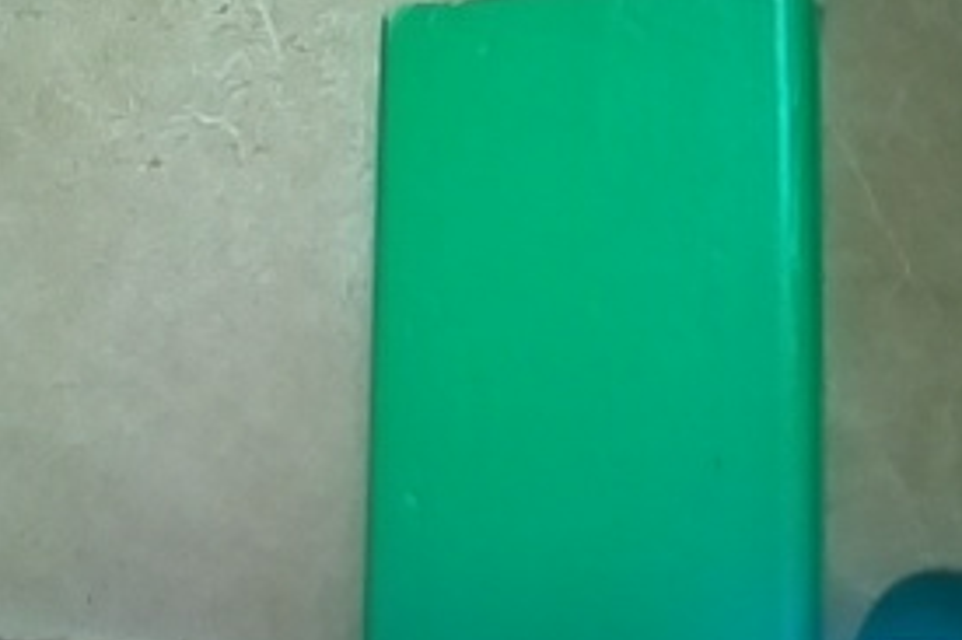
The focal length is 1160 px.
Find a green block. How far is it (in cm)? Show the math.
Position in the image: (592, 257)
Opposite edges: (372, 459), (816, 467)
Span in the image = √((816 − 372)² + (467 − 459)²) = 444 px
Real span ≈ 2.9 cm
Distance from the camera = focal length × real span ÷ span in the image = 1160 × 2.9 ÷ 444 = 7.6 cm
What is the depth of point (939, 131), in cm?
9.4
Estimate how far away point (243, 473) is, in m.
0.092
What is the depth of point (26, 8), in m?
0.096
